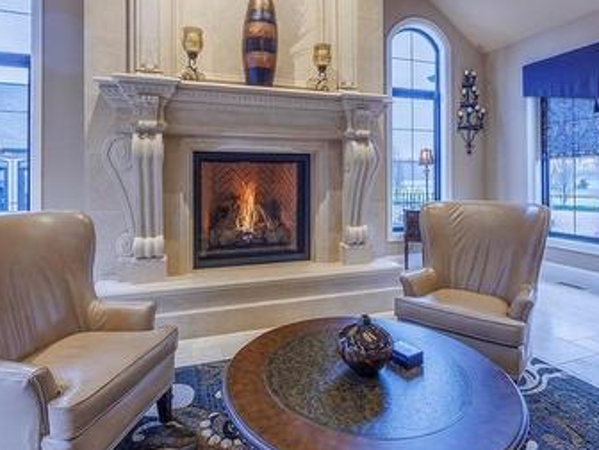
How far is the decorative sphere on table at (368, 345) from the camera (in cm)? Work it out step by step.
Endpoints: (343, 326), (384, 365)
Real size ≈ 20.1 cm
Size in pixels = √((384 − 343)² + (365 − 326)²) = 57 px
Focal length ≈ 400 px
Depth = focal length × real size / size in pixels = 400 × 20.1 / 57 = 141.1 cm
